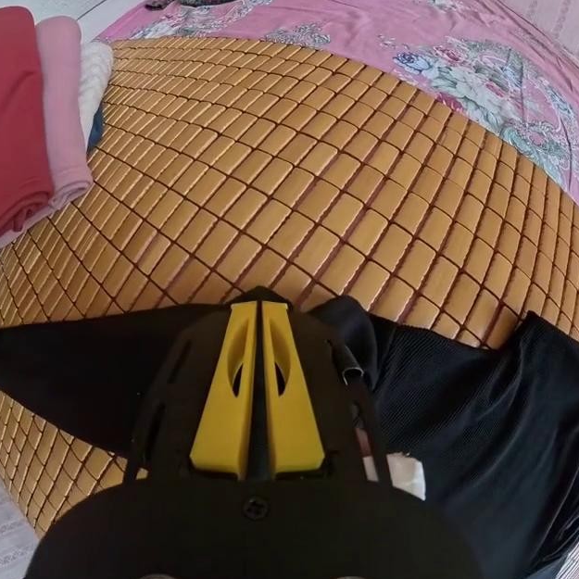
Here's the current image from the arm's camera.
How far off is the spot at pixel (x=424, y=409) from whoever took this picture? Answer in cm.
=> around 16.6 cm
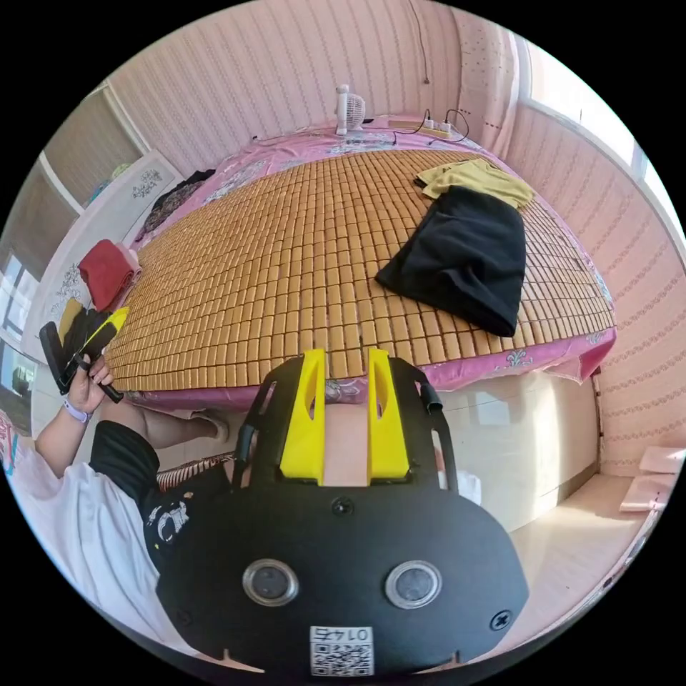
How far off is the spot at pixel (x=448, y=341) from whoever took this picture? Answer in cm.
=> around 27.0 cm
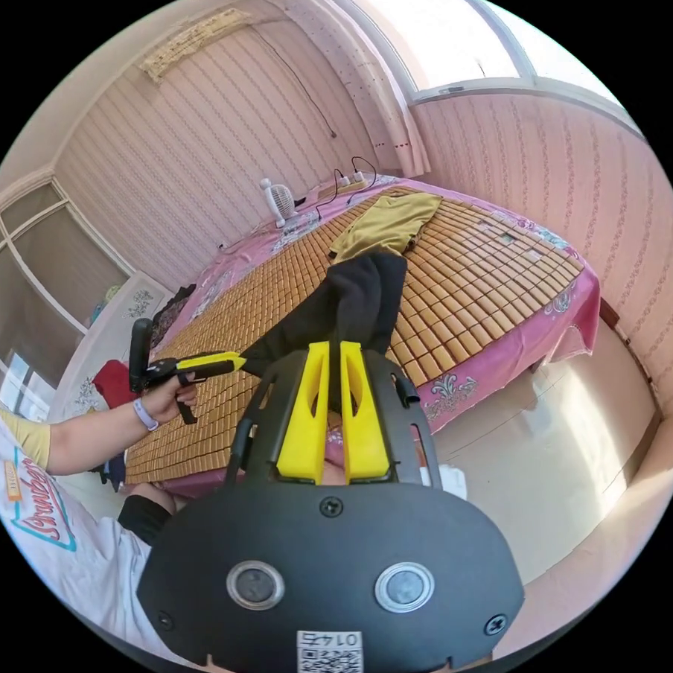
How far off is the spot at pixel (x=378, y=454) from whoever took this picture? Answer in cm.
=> around 6.1 cm
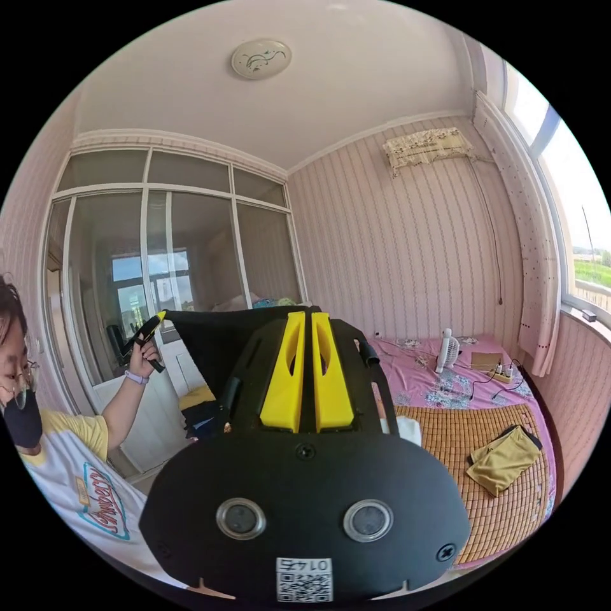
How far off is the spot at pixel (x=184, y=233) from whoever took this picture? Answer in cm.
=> around 155.3 cm
